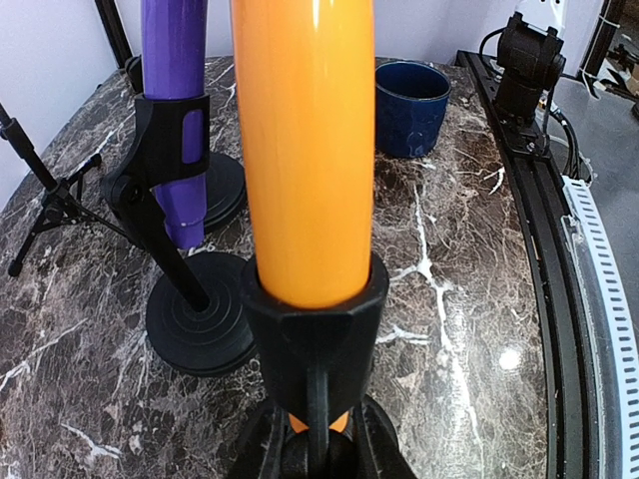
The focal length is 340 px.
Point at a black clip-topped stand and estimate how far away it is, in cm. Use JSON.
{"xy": [198, 331], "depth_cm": 25.4}
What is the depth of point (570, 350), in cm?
23.6
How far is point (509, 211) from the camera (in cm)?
32.7
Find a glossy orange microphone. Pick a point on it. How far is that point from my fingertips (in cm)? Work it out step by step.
Where the fingertips would meet: at (319, 422), depth: about 9.2 cm
Glossy orange microphone: at (305, 52), depth: about 6.0 cm
Ahead = object depth - fingertip depth = 6.0 - 9.2 = -3.2 cm
Right of the fingertips: about -0.4 cm
Down from the fingertips: about -9.1 cm
Distance = sqrt(ahead^2 + right^2 + down^2) = sqrt((-3.2)^2 + (-0.4)^2 + (-9.1)^2) = 9.7 cm
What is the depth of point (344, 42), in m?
0.06
